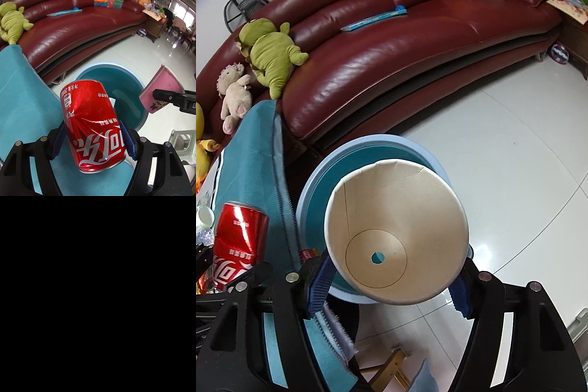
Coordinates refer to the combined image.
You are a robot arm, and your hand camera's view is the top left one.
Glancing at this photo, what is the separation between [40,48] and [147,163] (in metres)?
0.520

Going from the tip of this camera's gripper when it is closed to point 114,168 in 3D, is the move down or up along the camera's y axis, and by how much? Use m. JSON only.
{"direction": "down", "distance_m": 0.092}

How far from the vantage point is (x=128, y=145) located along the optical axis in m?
0.077

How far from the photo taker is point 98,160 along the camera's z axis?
66 mm

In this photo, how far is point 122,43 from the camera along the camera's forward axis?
1054 mm

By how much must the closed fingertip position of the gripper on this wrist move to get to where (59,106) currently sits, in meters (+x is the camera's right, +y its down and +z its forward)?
(-0.070, -0.018, 0.043)

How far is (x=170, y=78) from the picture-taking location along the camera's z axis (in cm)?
11.7

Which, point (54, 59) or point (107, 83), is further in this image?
point (54, 59)

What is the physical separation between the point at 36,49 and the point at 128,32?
1047mm

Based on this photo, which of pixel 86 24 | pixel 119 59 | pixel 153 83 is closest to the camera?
pixel 153 83

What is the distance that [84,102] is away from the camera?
90 mm

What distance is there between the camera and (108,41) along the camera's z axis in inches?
29.09

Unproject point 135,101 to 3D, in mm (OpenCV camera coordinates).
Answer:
(133, 11, 304)

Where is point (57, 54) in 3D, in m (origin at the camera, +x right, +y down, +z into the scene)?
(-0.213, -0.234, 0.420)

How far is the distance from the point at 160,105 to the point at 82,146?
160mm

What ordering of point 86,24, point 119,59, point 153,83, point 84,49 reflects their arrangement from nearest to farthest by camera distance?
point 153,83, point 86,24, point 84,49, point 119,59

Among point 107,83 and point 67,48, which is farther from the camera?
point 67,48

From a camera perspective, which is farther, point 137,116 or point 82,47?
point 82,47

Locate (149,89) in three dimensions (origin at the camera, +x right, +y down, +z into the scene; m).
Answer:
(0.096, -0.015, 0.153)

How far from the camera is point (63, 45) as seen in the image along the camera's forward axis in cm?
41.0

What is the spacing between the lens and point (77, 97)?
92 millimetres

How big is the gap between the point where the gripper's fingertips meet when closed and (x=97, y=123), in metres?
0.050

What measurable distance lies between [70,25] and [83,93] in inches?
22.18

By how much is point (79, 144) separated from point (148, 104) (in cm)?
14.9

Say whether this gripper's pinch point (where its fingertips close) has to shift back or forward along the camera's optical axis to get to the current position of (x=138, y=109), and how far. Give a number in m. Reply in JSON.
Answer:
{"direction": "forward", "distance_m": 0.154}

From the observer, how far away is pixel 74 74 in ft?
2.524

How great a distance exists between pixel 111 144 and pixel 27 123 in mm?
145
